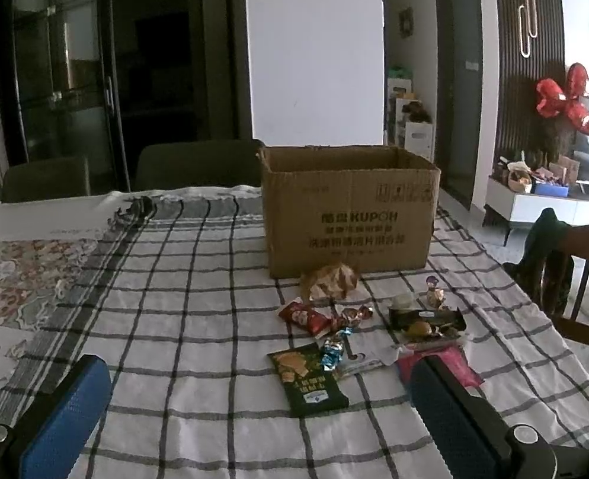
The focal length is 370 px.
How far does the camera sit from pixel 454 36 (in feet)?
9.277

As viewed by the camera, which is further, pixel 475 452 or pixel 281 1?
pixel 281 1

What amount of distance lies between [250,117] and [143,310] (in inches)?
50.22

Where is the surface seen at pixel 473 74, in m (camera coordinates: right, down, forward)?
(1.528, -1.377, 2.578)

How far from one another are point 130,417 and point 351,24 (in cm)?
159.8

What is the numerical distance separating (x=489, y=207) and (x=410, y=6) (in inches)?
107.72

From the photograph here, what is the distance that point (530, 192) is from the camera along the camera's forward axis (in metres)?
2.050

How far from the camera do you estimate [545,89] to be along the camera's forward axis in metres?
2.002

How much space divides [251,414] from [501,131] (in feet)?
8.861

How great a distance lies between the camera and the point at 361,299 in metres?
0.443

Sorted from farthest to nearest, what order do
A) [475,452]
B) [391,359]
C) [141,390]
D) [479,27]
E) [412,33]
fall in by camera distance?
[412,33], [479,27], [391,359], [141,390], [475,452]

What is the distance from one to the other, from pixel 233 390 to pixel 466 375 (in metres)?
0.219

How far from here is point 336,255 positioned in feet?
1.571

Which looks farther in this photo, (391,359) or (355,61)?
(355,61)

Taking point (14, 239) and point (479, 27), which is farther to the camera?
point (479, 27)

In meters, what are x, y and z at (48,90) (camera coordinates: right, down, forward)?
(-1.286, -0.819, 1.508)

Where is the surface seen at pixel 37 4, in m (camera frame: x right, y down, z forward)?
(-1.325, -1.296, 1.281)

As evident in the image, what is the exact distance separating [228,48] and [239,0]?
9.69 inches

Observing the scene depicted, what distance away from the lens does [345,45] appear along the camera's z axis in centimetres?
141.1

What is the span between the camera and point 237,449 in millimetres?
248

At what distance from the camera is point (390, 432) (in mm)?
262

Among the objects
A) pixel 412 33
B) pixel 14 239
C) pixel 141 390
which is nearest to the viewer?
pixel 141 390

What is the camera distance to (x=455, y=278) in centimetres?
48.1
